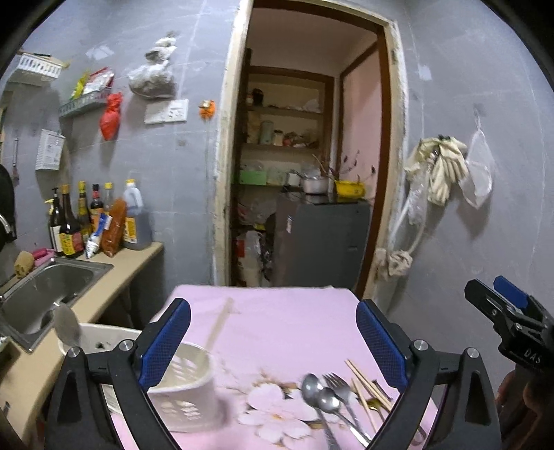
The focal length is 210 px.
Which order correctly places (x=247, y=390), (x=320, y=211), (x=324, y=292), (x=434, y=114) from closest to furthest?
1. (x=247, y=390)
2. (x=324, y=292)
3. (x=434, y=114)
4. (x=320, y=211)

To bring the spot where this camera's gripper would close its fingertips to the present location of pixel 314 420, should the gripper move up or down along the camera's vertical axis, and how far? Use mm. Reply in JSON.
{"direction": "down", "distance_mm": 205}

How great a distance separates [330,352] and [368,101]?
5.087 ft

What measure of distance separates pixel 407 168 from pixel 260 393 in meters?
0.87

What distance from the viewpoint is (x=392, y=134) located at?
0.74 metres

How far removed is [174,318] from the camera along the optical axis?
8.7cm

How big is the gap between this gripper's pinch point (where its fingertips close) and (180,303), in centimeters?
5.7

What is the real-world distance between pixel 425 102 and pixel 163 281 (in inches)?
55.26

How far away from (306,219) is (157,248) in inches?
30.89

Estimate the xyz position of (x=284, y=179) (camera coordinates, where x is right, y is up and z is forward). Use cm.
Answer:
(10.4, 58.8, 196.2)

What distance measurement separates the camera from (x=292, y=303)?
18.67 inches

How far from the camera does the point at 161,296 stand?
830 millimetres

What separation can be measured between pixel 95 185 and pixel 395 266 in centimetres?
124.7

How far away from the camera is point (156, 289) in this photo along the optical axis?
0.82 metres

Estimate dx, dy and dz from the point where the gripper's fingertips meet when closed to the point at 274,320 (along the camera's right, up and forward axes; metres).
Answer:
(0.003, -0.126, 0.282)

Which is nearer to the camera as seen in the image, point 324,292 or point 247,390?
point 247,390

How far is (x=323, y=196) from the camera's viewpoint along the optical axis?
1397 mm

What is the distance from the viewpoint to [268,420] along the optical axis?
0.682 ft

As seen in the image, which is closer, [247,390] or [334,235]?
[247,390]

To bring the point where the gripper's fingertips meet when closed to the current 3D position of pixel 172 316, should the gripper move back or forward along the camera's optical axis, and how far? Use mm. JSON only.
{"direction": "back", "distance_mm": 44}

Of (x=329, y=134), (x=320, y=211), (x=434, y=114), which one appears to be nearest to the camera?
(x=434, y=114)

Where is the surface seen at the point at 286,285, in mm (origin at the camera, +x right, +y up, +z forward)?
(83, -287, 1373)

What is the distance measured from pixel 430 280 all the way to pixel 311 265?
0.72 meters

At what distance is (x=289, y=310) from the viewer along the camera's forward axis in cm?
44.8

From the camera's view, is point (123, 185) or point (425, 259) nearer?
point (123, 185)

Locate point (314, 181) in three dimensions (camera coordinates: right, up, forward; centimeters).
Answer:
(28.6, 41.5, 141.7)

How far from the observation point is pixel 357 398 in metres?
0.24
